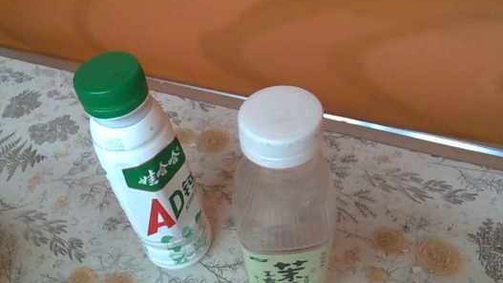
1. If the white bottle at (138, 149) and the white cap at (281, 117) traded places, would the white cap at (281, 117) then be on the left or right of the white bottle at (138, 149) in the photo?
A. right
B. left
B
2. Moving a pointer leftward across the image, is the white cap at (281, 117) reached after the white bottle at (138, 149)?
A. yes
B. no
B
